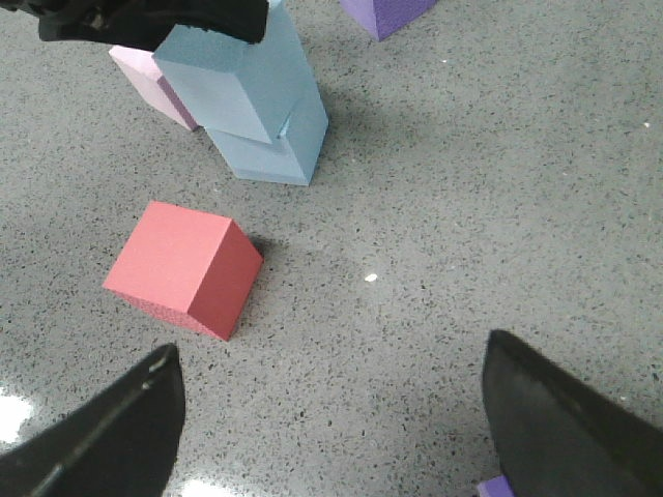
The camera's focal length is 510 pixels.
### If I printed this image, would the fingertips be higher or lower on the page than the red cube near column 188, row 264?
Lower.

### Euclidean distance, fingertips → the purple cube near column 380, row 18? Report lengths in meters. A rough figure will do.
0.36 m.

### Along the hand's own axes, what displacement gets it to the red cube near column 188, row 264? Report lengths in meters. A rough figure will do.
0.09 m to the left / 0.05 m down / 0.17 m forward.

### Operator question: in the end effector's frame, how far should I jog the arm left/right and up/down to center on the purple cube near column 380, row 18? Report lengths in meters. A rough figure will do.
0.04 m to the right / 0.09 m up.

